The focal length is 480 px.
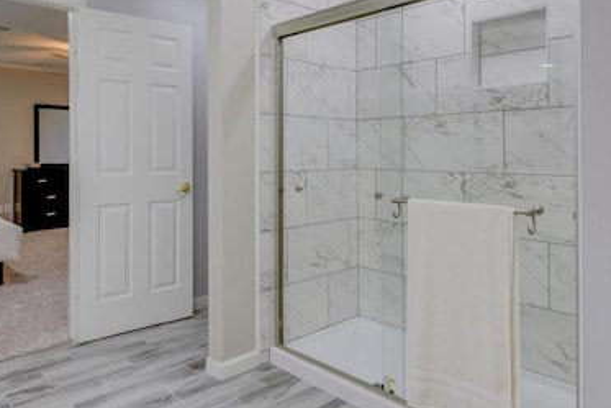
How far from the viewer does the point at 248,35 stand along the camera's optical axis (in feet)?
8.48

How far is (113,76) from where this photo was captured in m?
2.97

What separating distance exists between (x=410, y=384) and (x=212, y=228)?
1.22m

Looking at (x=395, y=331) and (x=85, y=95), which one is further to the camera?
(x=85, y=95)

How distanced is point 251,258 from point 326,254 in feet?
1.60

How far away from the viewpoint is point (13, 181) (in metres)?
6.93

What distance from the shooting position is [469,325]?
1.96 m

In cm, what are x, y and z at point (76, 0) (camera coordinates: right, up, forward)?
(-146, 128, 278)

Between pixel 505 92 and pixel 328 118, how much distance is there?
0.94 m

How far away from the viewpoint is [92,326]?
9.98ft

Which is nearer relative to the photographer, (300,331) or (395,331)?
(395,331)

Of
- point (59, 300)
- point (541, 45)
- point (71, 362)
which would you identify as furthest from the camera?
point (59, 300)

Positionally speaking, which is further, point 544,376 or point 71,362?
point 71,362

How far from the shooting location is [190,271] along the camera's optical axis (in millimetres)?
3524

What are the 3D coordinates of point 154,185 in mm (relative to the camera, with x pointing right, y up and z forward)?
(-1054, 129, 3251)

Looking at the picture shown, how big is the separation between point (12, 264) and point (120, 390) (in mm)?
3339

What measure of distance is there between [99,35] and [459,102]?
220 centimetres

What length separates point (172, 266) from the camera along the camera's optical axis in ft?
11.2

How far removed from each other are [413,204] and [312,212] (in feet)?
3.06

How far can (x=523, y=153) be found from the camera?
2.32 metres

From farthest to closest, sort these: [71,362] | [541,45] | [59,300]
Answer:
[59,300]
[71,362]
[541,45]

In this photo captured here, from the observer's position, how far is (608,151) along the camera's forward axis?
1.46m

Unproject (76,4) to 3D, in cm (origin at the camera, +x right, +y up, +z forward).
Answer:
(-145, 126, 278)
